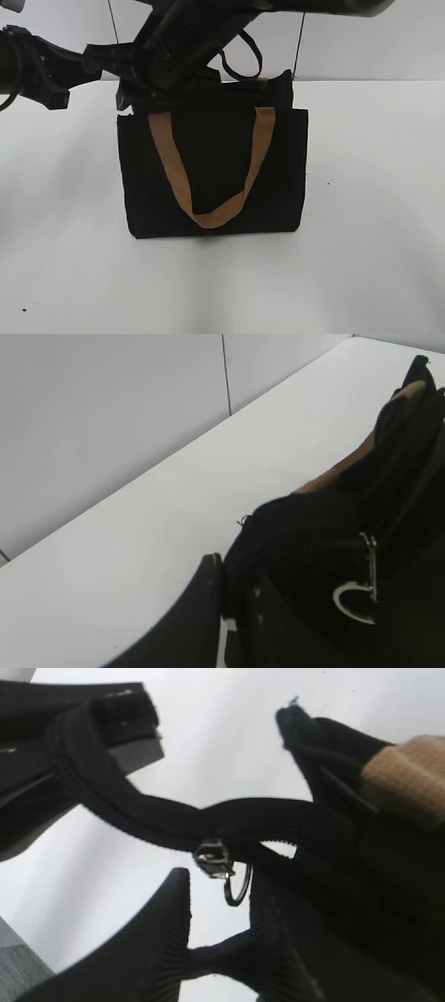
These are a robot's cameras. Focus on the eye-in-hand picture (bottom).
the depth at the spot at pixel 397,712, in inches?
10.4 in

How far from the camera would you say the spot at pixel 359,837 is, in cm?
10.4 cm

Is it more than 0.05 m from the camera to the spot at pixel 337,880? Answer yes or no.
Yes

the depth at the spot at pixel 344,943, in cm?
7.4 cm

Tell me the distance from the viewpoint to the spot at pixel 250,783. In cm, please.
31.2 cm

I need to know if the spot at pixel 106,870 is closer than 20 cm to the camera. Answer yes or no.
No

